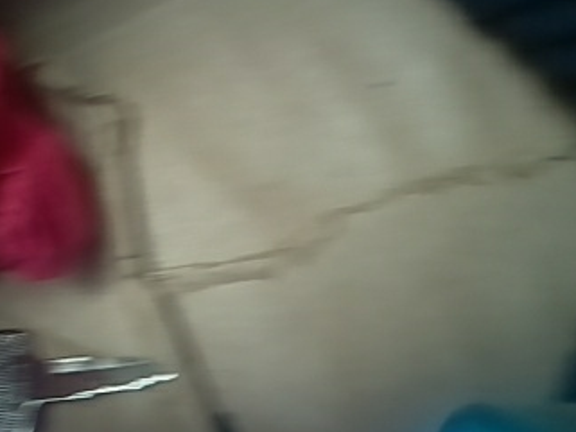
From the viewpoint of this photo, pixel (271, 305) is 0.128 m away.
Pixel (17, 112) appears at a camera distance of 0.109 m.
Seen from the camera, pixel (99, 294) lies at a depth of 0.128 m.
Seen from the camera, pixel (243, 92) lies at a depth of 0.134 m.
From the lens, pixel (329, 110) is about 0.133 m away.
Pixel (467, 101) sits 0.132 m from the camera.
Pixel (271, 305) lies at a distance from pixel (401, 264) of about 0.028 m.
